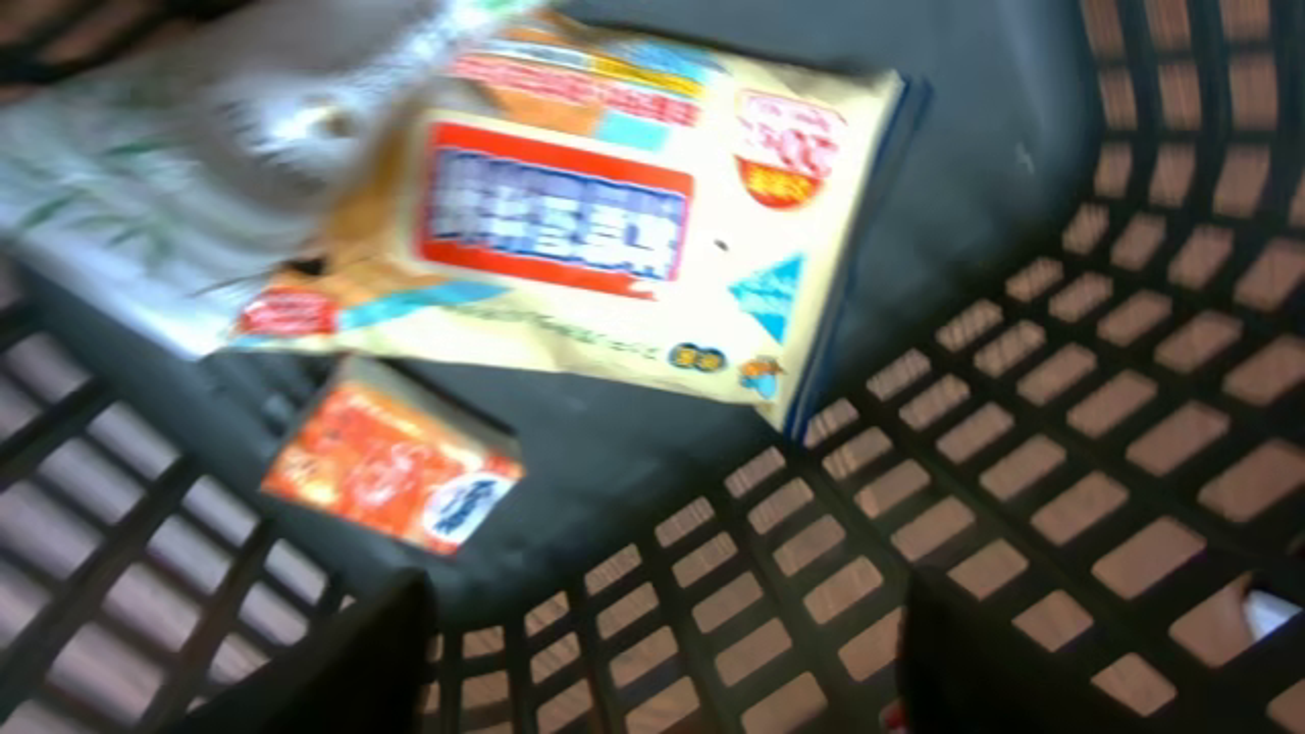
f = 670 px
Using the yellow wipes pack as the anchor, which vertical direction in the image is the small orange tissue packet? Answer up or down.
Down.
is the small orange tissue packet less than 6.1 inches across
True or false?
True.
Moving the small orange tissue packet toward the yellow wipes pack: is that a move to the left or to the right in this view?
Right.
